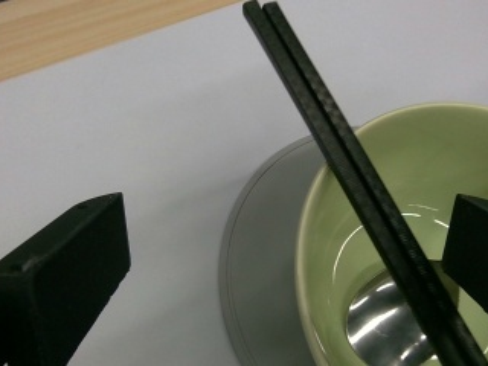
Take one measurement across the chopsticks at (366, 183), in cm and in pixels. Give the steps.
Real size ≈ 1.0 cm
Edge pixels: (347, 195), (378, 177)
Size in pixels = sqrt((378 - 347)^2 + (195 - 177)^2) = 36 px
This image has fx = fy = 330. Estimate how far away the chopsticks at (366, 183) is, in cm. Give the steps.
Depth = focal length * real size / size in pixels = 330 * 1.0 / 36 = 9.2 cm
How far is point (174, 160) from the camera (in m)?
0.18
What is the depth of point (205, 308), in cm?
15.6
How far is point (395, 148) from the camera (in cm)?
13.2
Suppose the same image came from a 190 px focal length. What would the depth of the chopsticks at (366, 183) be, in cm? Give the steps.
Depth = focal length * real size / size in pixels = 190 * 1.0 / 36 = 5.3 cm
